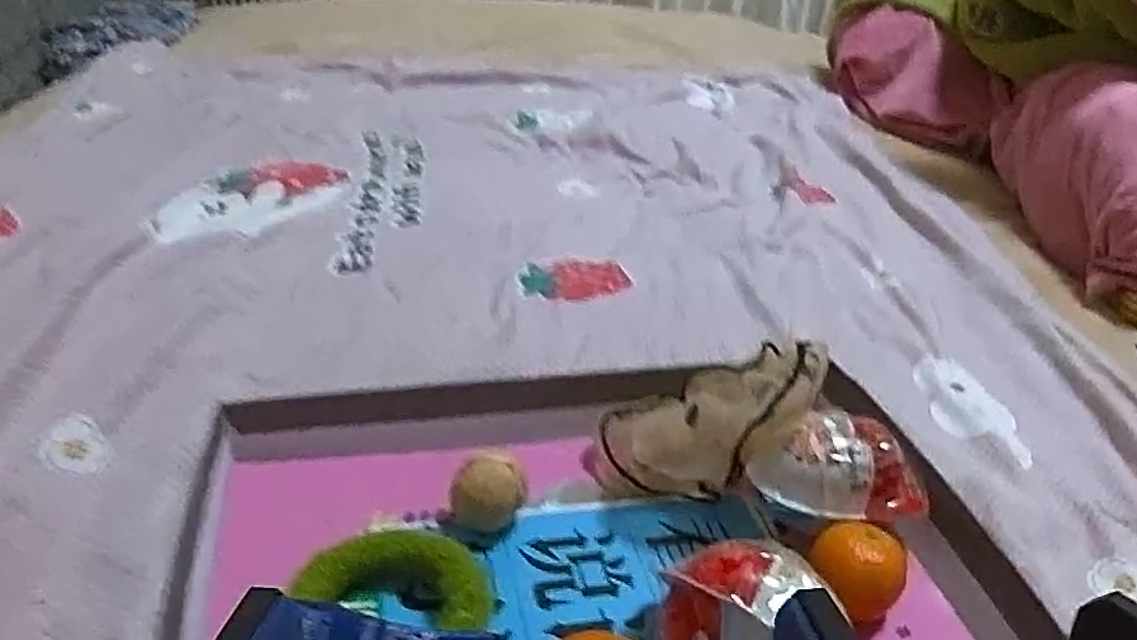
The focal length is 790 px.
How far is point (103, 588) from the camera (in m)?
0.27
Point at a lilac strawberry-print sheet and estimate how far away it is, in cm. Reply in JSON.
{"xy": [331, 235], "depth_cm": 53.0}
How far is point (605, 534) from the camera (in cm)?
31.9
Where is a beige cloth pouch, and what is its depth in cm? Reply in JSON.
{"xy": [705, 418], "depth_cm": 30.0}
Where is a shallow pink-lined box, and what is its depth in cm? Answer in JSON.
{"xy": [1003, 577], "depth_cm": 26.3}
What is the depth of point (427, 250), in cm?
52.3
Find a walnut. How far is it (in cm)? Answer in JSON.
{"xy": [489, 488], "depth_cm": 30.1}
